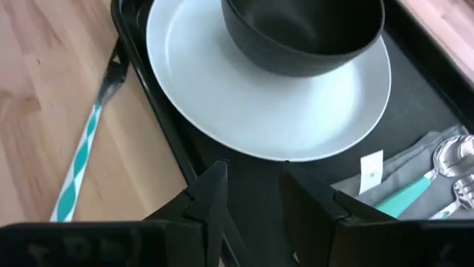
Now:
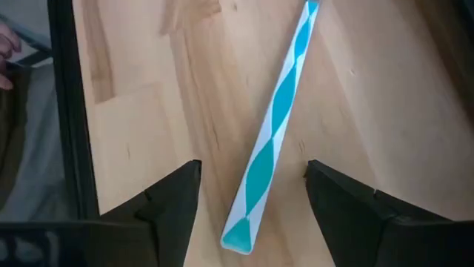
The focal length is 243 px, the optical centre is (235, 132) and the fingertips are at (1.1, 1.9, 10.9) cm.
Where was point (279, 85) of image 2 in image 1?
[78, 150]
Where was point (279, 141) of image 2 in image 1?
[79, 181]
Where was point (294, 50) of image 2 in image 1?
[86, 132]
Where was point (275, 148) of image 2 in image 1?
[76, 185]
